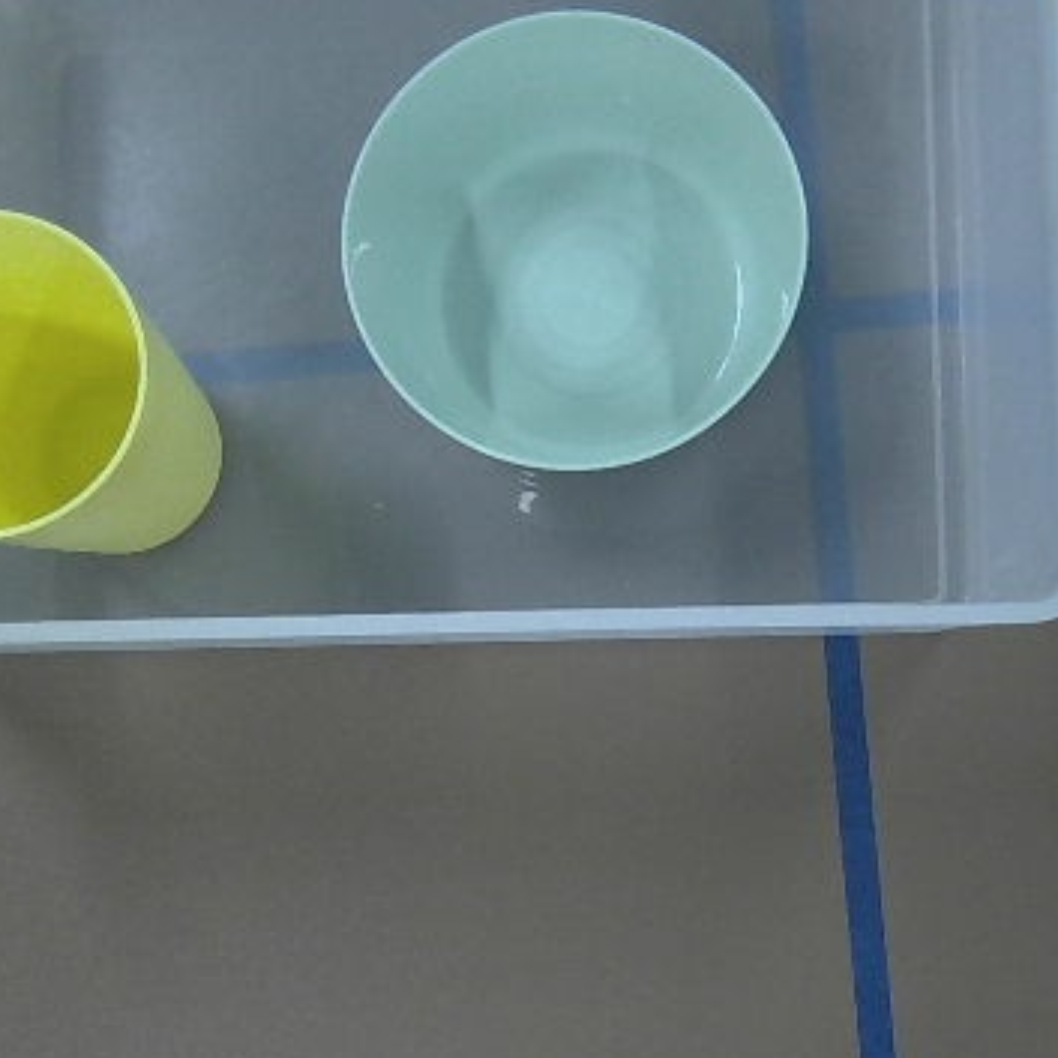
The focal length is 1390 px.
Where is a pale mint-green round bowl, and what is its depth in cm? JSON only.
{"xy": [576, 214], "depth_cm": 40.4}
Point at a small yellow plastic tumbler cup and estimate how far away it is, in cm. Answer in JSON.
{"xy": [4, 400], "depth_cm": 37.8}
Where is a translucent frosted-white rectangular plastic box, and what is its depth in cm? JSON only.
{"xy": [897, 484], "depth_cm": 40.2}
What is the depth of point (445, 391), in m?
0.391
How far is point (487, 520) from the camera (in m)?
0.402
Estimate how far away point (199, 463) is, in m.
0.379
